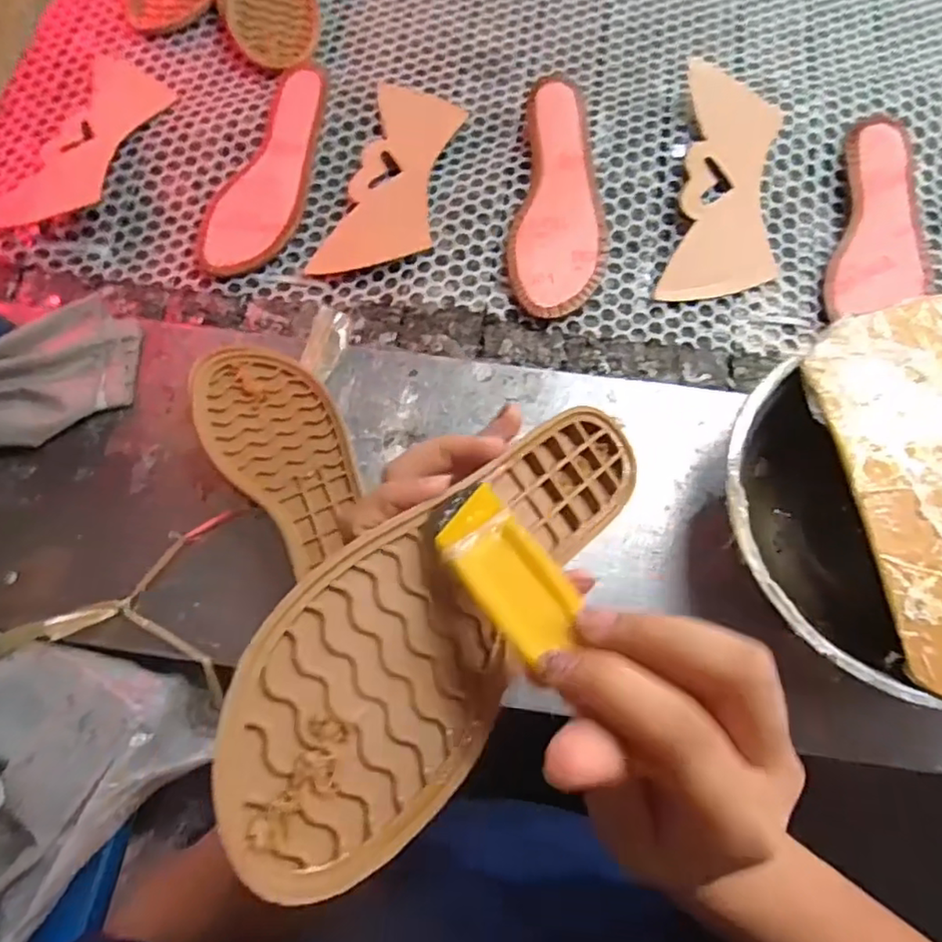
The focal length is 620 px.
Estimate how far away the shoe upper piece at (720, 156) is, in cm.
51.9
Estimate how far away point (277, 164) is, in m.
0.528
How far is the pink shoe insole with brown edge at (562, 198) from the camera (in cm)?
51.7
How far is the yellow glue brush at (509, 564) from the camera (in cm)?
22.6
